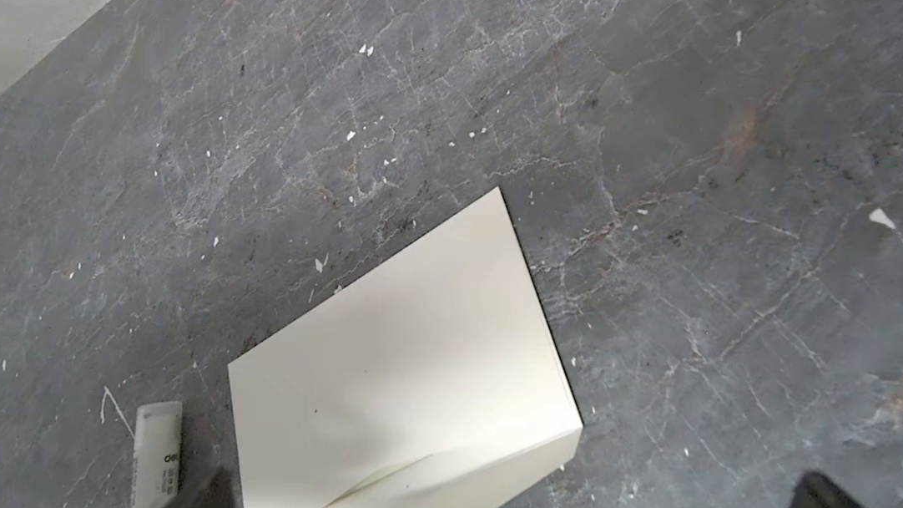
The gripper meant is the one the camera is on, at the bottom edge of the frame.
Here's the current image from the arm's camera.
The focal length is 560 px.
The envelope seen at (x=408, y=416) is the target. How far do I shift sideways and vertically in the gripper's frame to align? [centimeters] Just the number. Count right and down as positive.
-5.0, 13.9

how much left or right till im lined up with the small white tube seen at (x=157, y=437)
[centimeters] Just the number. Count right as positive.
-22.1

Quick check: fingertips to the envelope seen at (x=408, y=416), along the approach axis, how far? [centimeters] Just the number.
13.9

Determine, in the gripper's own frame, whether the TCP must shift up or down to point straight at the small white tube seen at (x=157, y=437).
down

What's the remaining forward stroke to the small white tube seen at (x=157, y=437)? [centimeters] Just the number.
18.7

